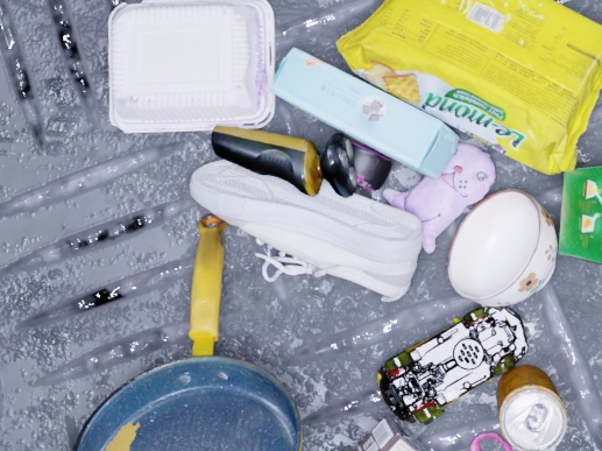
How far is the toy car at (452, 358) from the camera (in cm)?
102.7
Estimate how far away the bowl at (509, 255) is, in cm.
100.7
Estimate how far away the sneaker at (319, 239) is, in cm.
103.8
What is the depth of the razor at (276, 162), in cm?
102.4
